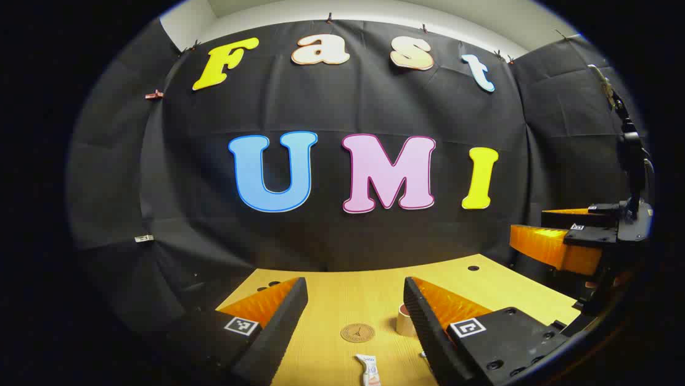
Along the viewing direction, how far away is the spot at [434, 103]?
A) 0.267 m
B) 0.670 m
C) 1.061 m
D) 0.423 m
B) 0.670 m
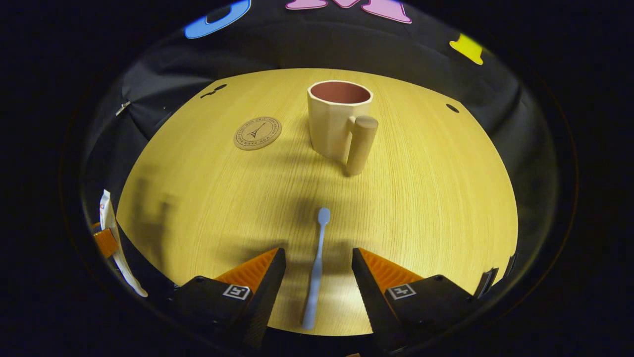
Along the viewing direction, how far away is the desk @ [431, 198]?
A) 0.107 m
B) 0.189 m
B) 0.189 m
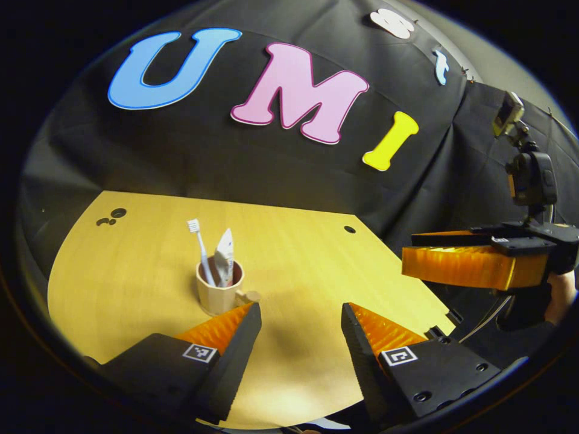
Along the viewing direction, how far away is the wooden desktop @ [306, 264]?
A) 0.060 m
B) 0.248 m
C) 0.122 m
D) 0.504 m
D) 0.504 m
